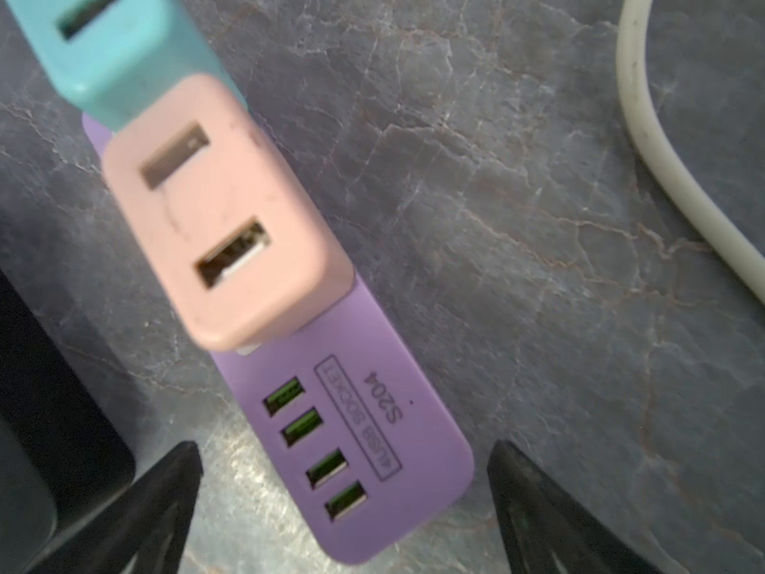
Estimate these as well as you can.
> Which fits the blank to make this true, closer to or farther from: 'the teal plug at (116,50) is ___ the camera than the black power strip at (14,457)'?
closer to
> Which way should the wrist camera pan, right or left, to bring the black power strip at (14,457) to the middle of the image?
left
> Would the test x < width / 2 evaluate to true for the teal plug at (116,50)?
yes
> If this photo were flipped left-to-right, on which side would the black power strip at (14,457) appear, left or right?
right
